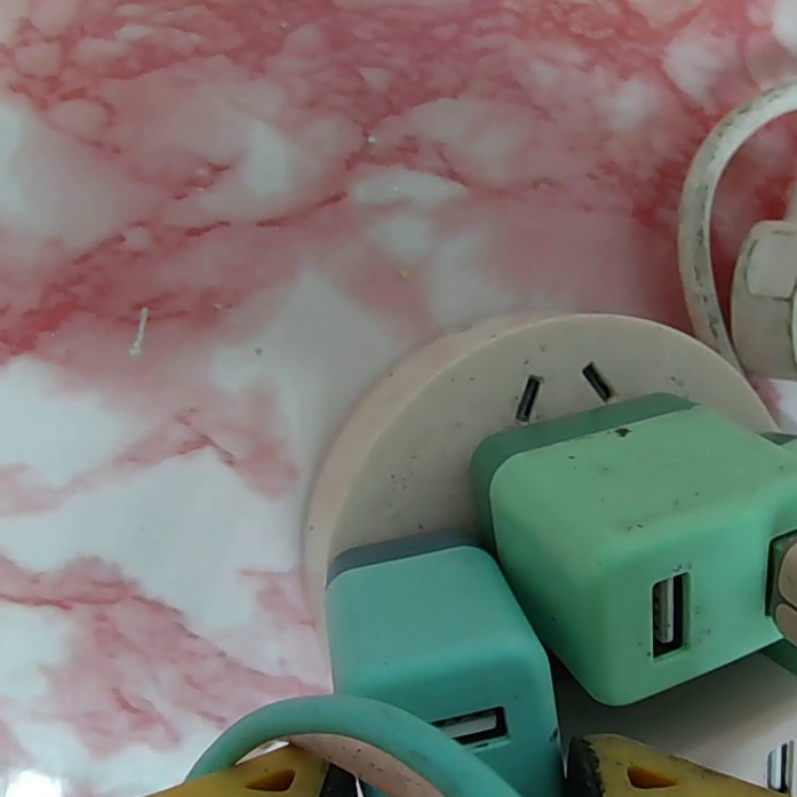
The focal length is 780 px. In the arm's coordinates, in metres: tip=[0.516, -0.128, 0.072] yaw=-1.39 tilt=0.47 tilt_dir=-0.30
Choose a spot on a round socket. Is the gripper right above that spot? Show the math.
Round socket: pixel (432, 416)
Going straight down, the gripper lands at: (340, 589)
Gap right in the picture ≈ 0.011 m
Gap up in the picture ≈ 0.039 m
Picture right, in the arm's axes = (cos(yaw), sin(yaw)) = (cos(-1.39), sin(-1.39)) = (0.180, -0.984)
Picture up, in the arm's axes = (-sin(yaw), cos(yaw)) = (0.984, 0.180)
Move = gap right × picture right + gap up × picture up = 0.011 × (0.180, -0.984) + 0.039 × (0.984, 0.180) = (0.040, -0.004) m
Goal = tip + move = (0.516, -0.128) + (0.040, -0.004) = (0.556, -0.132) m
Distance to move = √(0.040² + (-0.004)²) = 0.040 m
Lined up (within 0.02 m)? 0.040 ≥ 0.02, so no
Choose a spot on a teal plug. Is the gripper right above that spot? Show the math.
Teal plug: pixel (421, 622)
Going straight down, the gripper lands at: (340, 589)
Gap right in the picture ≈ 0.001 m
Gap up in the picture ≈ 0.016 m, ignoring height (the point only appears below the landing spot because of the viewpoint)
Picture right, in the arm's axes = (cos(yaw), sin(yaw)) = (cos(-1.39), sin(-1.39)) = (0.180, -0.984)
Picture up, in the arm's axes = (-sin(yaw), cos(yaw)) = (0.984, 0.180)
Move = gap right × picture right + gap up × picture up = 0.001 × (0.180, -0.984) + 0.016 × (0.984, 0.180) = (0.016, 0.002) m
Goal = tip + move = (0.516, -0.128) + (0.016, 0.002) = (0.532, -0.126) m
Distance to move = √(0.016² + 0.002²) = 0.016 m
Lined up (within 0.02 m)? 0.016 < 0.02, so yes
